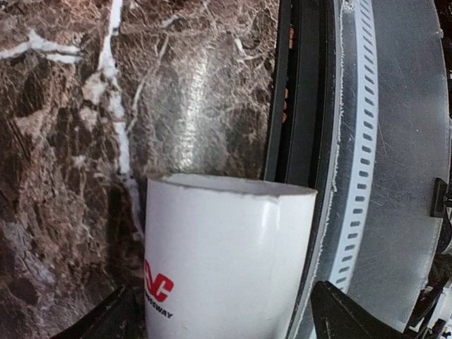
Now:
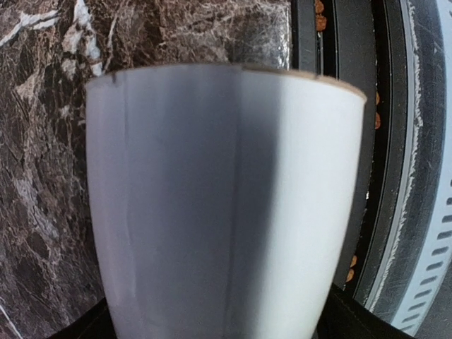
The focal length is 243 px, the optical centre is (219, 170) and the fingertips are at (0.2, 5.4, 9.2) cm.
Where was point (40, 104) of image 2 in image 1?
[48, 146]
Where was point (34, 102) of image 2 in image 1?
[41, 142]
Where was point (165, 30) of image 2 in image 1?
[184, 109]
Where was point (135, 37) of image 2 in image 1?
[159, 107]
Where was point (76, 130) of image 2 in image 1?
[91, 181]
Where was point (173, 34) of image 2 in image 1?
[190, 114]
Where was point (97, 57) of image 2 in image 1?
[120, 116]
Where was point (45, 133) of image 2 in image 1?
[52, 178]
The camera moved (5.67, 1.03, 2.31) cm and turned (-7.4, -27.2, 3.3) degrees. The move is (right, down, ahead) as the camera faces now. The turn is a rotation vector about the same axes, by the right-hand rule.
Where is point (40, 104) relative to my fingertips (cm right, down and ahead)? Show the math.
Same point in image 1: (48, 146)
Lens distortion: too large to triangulate
Depth by eye ~ 9.1 cm
Right of the camera ~ -8.5 cm
Down from the camera ~ -3.2 cm
From the fingertips = (right, down, depth) - fingertips = (-8.5, -3.2, 9.1) - (0.2, 5.4, 9.2) = (-8.7, -8.6, -0.1) cm
Would closing now pinch that exact spot? no
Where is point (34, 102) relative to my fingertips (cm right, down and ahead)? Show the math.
Same point in image 1: (41, 142)
Lens distortion: too large to triangulate
Depth by eye ~ 9.0 cm
Right of the camera ~ -9.0 cm
Down from the camera ~ -3.3 cm
From the fingertips = (right, down, depth) - fingertips = (-9.0, -3.3, 9.0) - (0.2, 5.4, 9.2) = (-9.2, -8.7, -0.2) cm
Would closing now pinch that exact spot? no
